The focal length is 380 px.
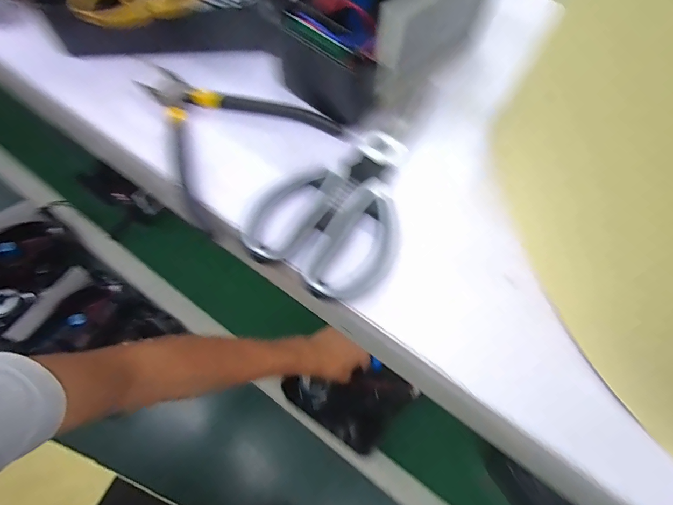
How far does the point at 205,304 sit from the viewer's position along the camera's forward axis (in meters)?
0.867

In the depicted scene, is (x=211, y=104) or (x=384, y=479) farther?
(x=384, y=479)

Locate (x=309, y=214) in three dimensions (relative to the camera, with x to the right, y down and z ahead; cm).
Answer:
(-1.6, -2.4, 23.4)

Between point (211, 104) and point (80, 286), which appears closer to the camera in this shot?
point (211, 104)

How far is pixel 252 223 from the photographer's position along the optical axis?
235 millimetres

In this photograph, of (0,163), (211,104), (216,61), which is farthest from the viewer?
(0,163)

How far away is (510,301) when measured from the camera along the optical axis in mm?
229

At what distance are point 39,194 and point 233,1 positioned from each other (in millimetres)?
992

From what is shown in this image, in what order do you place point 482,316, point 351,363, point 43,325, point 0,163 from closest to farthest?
point 482,316, point 351,363, point 43,325, point 0,163

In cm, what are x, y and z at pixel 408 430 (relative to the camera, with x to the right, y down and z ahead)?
(11.4, 27.8, 59.1)

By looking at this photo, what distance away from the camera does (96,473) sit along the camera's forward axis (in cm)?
58.7

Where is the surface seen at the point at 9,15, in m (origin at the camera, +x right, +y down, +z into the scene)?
(-0.261, -0.190, 0.312)

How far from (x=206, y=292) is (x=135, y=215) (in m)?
0.216

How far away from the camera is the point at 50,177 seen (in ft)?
3.253

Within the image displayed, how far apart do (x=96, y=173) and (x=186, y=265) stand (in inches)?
10.16

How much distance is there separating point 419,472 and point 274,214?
21.64 inches

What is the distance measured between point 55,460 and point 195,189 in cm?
57.1

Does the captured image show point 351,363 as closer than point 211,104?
No

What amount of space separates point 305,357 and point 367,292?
0.322 m

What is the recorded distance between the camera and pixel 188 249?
823 mm

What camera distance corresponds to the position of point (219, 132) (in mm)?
271

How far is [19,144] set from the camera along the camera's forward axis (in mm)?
893

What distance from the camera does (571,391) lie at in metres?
0.205
